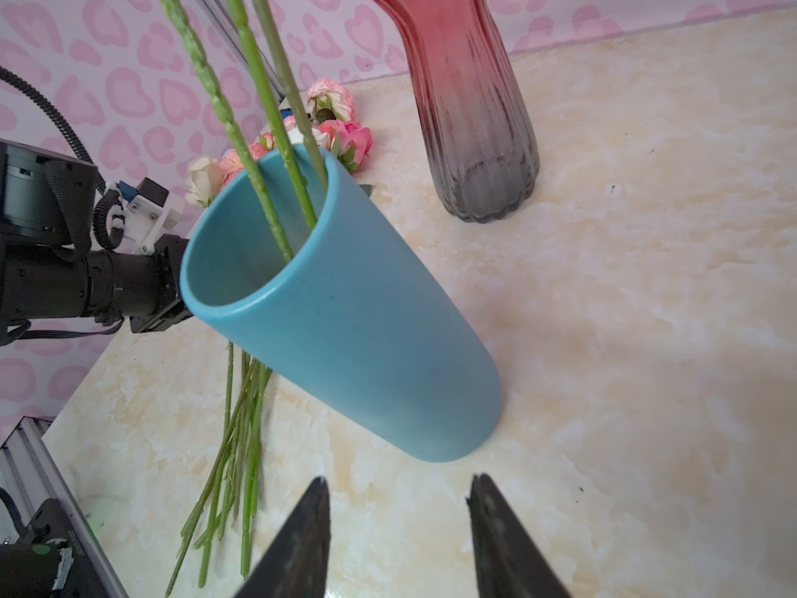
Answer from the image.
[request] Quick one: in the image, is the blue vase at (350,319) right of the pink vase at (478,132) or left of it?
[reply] left
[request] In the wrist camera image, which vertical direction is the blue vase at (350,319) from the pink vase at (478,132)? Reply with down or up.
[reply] down
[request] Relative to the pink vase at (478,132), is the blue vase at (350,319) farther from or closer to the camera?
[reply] closer
